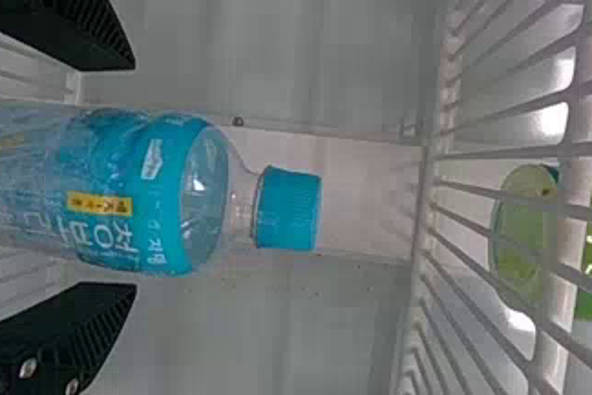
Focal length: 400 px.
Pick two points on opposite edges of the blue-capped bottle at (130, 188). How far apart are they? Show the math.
Real size ≈ 5.7 cm
Endpoints: (123, 269), (138, 112)
Size in the image = √((138 − 123)² + (269 − 112)²) = 158 px
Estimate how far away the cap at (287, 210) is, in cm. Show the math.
Real size ≈ 2.8 cm
Endpoints: (284, 248), (291, 173)
Size in the image = √((291 − 284)² + (248 − 173)²) = 75 px
Depth = focal length × real size ÷ size in the image = 400 × 2.8 ÷ 75 = 14.9 cm
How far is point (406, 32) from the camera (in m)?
0.29
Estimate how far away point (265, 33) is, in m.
0.31
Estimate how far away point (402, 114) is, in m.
0.30
